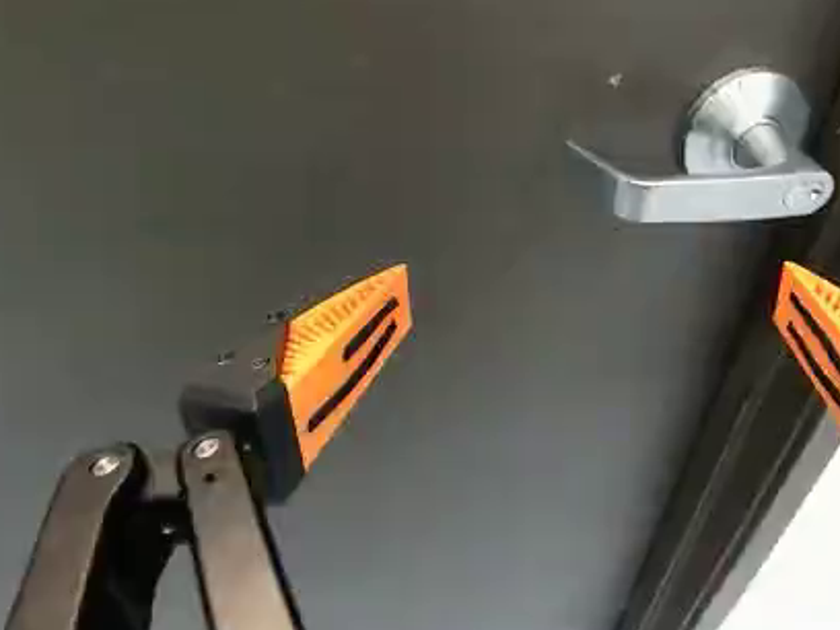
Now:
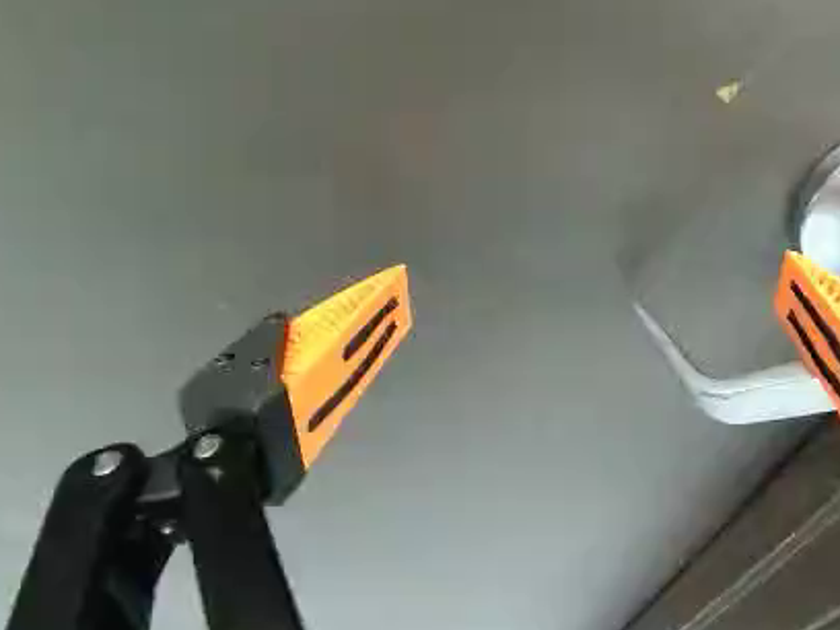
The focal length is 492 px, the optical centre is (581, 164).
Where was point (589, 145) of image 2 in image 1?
[534, 129]
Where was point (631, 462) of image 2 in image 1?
[615, 376]
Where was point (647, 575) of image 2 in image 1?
[654, 489]
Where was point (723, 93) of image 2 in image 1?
[613, 80]
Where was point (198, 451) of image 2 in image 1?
on the gripper
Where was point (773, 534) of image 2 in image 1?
[735, 411]
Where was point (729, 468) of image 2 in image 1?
[691, 366]
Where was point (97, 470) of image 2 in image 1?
on the gripper
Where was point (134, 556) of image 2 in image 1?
on the gripper
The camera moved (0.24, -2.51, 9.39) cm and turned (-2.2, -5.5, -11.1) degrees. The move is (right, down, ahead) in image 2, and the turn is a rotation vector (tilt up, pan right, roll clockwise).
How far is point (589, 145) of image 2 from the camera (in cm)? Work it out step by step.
Same point in image 1: (534, 129)
Lens distortion: small
With the camera's turn undone = (534, 129) rotated by (2.2, 5.5, 11.1) degrees = (590, 106)
Shift in y = 106 - 145 = -39 px
Pixels from centre = 106 - 164 = -58 px
Depth = (focal length * move down - pixels from centre * move ahead) / shift = (492 * (-2.51) - (-58) * 9.39) / (-39) = (-1234.92 - (-544.62)) / (-39) = -690.3 / (-39) = 17.7 cm
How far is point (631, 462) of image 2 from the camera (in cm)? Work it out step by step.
Same point in image 1: (615, 376)
Lens distortion: small
With the camera's turn undone = (615, 376) rotated by (2.2, 5.5, 11.1) degrees = (622, 363)
Shift in y = 363 - 462 = -99 px
Pixels from centre = 363 - 164 = 199 px
Depth = (focal length * move down - pixels from centre * move ahead) / shift = (492 * (-2.51) - 199 * 9.39) / (-99) = (-1234.92 - 1868.61) / (-99) = -3103.53 / (-99) = 31.3 cm
